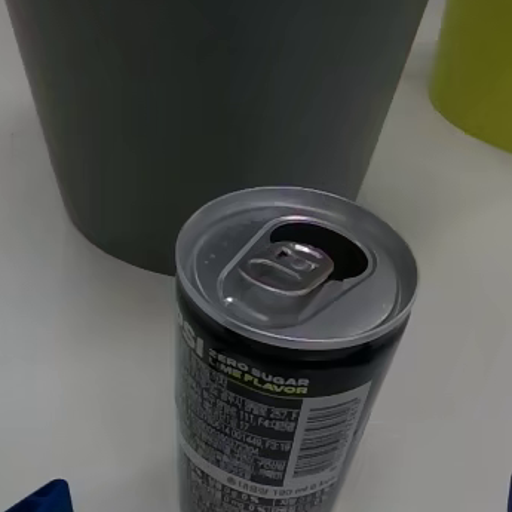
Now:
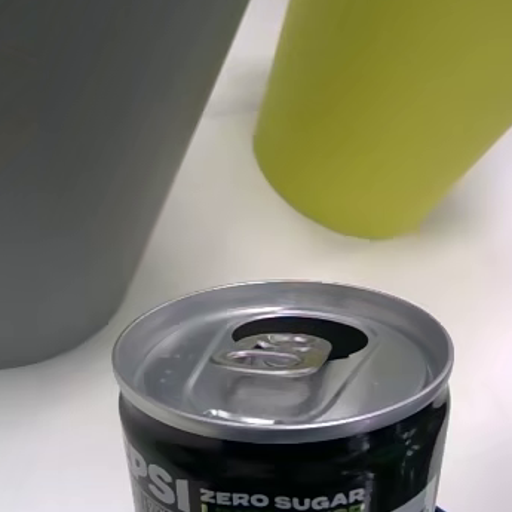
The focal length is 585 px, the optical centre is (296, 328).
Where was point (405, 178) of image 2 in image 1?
out of view
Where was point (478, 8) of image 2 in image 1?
out of view
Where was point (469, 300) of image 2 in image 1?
out of view
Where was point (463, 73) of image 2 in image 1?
out of view
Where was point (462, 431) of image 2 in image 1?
out of view
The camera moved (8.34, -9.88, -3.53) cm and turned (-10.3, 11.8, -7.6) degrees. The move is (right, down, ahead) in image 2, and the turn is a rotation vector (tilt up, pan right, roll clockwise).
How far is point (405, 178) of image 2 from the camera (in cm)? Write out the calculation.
Same point in image 1: out of view, so can't triangulate
Depth by eye ≈ 39.0 cm
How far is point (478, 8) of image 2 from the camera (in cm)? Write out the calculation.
Same point in image 1: out of view, so can't triangulate
Depth by eye ≈ 28.3 cm
